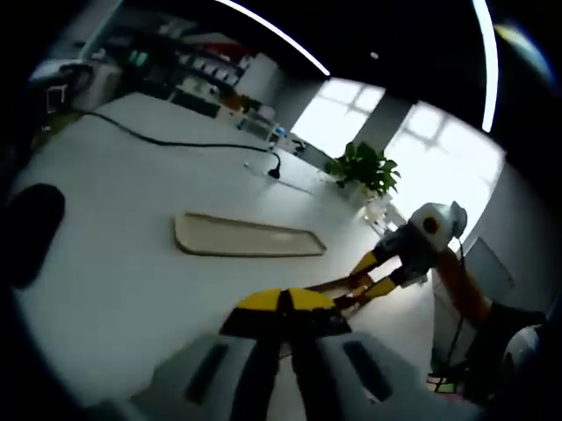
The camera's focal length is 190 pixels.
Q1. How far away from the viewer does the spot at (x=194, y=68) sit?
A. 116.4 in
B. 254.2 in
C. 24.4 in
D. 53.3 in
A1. A

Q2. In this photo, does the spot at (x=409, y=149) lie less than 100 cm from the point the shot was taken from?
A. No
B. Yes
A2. A

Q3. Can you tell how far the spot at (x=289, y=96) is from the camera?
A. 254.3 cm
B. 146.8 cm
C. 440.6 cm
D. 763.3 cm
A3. C

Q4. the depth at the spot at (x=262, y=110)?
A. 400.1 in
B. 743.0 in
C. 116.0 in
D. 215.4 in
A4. C

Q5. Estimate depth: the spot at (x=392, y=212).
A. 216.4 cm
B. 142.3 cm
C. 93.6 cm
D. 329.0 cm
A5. A

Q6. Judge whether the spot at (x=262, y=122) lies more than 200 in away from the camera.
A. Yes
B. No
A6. B

